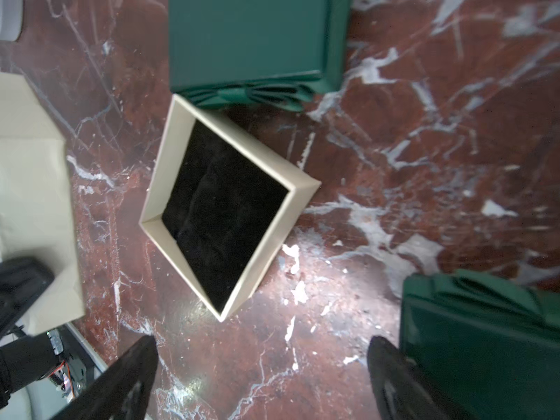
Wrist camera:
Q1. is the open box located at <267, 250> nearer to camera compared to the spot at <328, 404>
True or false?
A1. true

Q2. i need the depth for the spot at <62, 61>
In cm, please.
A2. roughly 23.6 centimeters

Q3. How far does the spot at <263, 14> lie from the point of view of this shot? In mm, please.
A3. roughly 92 millimeters

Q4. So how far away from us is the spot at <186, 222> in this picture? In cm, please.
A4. roughly 15.1 centimeters

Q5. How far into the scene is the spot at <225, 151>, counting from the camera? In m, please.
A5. roughly 0.131 meters

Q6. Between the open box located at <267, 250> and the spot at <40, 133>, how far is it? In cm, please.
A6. roughly 9.9 centimeters

